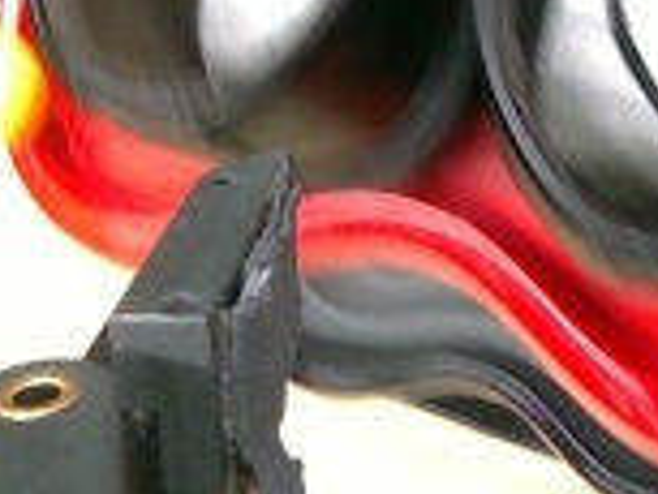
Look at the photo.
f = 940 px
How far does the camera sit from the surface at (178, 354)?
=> 2.9 inches
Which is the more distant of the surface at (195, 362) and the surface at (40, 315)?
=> The surface at (40, 315)
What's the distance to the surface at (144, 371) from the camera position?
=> 3.0 inches
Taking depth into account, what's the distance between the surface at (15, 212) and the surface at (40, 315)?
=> 3.1 inches
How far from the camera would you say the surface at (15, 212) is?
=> 25.9 inches
